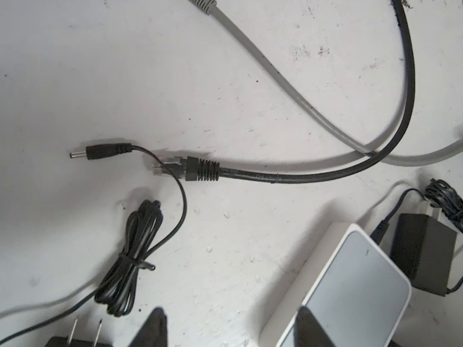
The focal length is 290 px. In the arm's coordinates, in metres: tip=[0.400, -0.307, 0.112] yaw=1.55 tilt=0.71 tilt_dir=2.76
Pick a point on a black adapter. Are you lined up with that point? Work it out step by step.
Black adapter: pixel (422, 253)
Spot straight below the gripper: (181, 269)
Gap right in the image ≈ 0.174 m
Gap up in the image ≈ 0.005 m
Image right, in the arm's axes = (cos(yaw), sin(yaw)) = (cos(1.55), sin(1.55)) = (0.021, 1.000)
Image up, in the arm's axes = (-sin(yaw), cos(yaw)) = (-1.000, 0.021)
Move = gap right × image right + gap up × image up = 0.174 × (0.021, 1.000) + 0.005 × (-1.000, 0.021) = (-0.001, 0.174) m
New position = tip + move = (0.400, -0.307) + (-0.001, 0.174) = (0.399, -0.133) m
Distance to move = √((-0.001)² + 0.174²) = 0.174 m
Lined up (within 0.02 m)? 0.174 ≥ 0.02, so no
